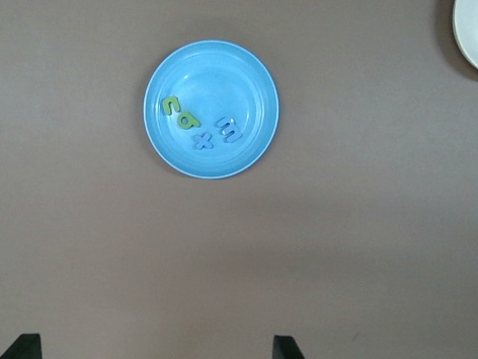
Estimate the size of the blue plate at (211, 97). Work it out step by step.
True size ≈ 19.9 cm
Opposite edges: (211, 41), (211, 177)
Size in pixels = 177 - 41 = 136 px
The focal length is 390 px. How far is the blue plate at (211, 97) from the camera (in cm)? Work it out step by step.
Depth = focal length · true size / size in pixels = 390 · 19.9 / 136 = 57.1 cm
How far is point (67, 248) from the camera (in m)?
0.63
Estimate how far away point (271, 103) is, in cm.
58.6
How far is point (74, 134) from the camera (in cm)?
60.0
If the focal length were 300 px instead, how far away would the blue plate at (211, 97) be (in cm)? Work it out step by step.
Depth = focal length · true size / size in pixels = 300 · 19.9 / 136 = 43.9 cm
